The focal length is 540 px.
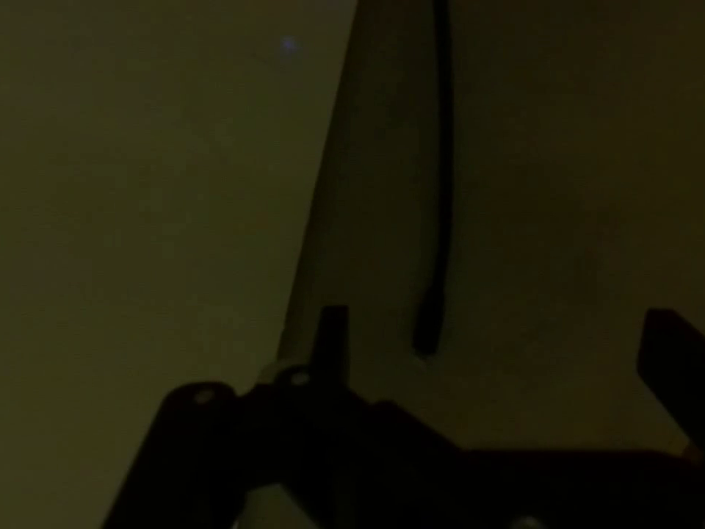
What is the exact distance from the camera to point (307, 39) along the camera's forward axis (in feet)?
0.478

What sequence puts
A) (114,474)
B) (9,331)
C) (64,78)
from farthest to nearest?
(114,474) → (9,331) → (64,78)

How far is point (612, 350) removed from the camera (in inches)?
7.29

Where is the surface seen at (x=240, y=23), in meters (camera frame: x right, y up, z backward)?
(-0.029, 0.063, -0.145)

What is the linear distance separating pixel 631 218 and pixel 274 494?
16.1cm

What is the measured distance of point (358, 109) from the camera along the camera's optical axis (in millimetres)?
157

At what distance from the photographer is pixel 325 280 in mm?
177

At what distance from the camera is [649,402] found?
19.3cm

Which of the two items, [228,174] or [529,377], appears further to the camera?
[529,377]

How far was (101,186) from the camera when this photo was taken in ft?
0.531

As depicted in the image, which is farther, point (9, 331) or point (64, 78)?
point (9, 331)

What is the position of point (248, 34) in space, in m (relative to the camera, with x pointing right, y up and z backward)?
(-0.027, 0.061, -0.146)

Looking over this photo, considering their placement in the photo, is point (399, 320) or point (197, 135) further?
point (399, 320)

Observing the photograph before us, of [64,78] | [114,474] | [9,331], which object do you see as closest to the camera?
[64,78]

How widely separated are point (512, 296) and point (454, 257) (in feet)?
0.082

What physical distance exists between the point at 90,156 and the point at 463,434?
0.504 ft

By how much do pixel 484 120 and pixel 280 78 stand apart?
0.060 meters

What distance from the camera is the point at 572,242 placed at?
171 mm

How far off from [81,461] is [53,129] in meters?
0.115

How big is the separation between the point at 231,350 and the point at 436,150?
0.092 m

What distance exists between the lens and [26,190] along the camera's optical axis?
16.3 centimetres

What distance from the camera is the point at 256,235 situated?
0.166 metres

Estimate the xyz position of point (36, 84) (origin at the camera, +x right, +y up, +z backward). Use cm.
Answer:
(-8.3, 4.8, -15.2)
